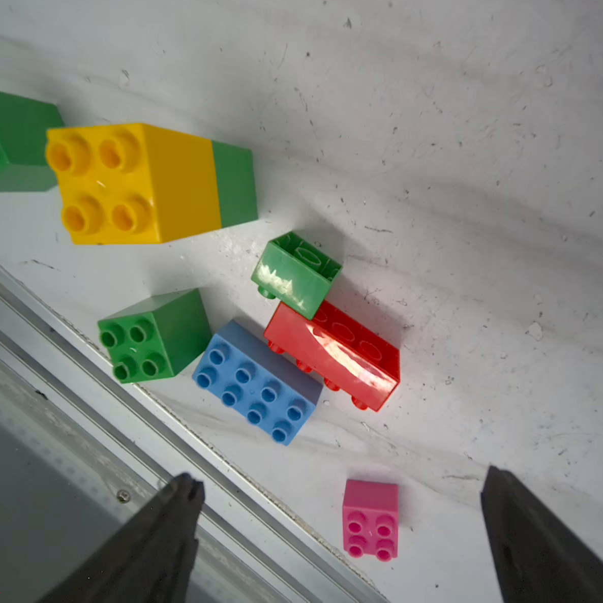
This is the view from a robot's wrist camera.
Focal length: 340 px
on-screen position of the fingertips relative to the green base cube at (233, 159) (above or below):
below
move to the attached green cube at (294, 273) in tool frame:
left: 0.021 m, up: 0.032 m, forward: 0.071 m
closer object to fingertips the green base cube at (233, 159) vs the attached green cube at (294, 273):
attached green cube
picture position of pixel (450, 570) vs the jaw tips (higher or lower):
lower
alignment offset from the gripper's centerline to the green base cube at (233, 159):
left: 0.048 m, up: 0.072 m
